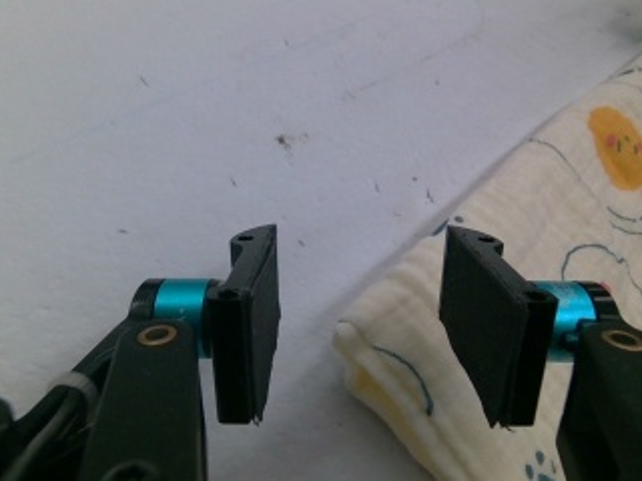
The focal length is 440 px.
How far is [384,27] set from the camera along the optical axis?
0.703 feet

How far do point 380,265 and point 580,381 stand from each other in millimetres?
82

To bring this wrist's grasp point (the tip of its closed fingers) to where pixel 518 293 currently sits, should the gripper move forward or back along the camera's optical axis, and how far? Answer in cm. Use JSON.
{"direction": "back", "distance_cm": 4.1}

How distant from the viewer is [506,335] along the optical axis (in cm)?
7.3

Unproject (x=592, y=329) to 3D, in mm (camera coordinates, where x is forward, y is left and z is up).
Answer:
(69, -43, -14)

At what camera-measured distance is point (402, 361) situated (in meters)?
0.11

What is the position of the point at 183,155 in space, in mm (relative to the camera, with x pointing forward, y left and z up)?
(150, 47, 29)

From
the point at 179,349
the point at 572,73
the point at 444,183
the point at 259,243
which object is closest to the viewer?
the point at 179,349

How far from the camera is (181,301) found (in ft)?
0.26

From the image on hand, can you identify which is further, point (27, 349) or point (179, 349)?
point (27, 349)

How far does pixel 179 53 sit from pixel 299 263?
10.3cm

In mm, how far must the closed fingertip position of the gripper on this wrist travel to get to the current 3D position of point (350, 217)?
42

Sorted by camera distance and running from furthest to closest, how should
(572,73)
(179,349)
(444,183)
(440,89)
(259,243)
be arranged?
(572,73), (440,89), (444,183), (259,243), (179,349)

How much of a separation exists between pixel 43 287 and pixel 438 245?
4.26 inches

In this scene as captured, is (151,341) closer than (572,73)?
Yes

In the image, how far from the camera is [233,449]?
10.9cm

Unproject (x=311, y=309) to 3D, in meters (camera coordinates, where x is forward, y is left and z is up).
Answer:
(0.132, 0.003, -0.021)

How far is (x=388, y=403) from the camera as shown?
0.11 meters

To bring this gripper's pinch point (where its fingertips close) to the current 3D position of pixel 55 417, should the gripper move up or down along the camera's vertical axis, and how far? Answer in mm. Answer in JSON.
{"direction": "down", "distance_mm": 16}

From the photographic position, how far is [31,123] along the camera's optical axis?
0.14 metres

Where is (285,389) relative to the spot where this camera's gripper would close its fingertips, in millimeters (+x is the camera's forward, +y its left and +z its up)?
(5, 19, -33)

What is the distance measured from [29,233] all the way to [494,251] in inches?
4.92

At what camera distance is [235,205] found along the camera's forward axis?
0.14 metres

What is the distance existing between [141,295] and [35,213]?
2.89 inches

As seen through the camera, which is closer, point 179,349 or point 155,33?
point 179,349

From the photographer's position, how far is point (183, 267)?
130 millimetres

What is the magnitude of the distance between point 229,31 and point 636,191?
0.607 feet
